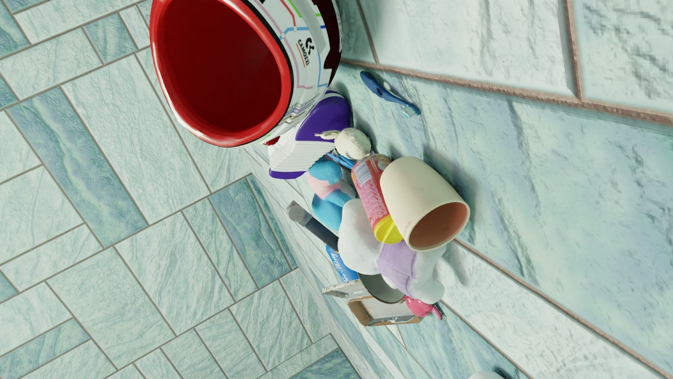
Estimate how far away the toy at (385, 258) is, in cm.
76.6
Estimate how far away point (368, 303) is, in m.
0.987
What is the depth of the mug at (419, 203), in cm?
61.5
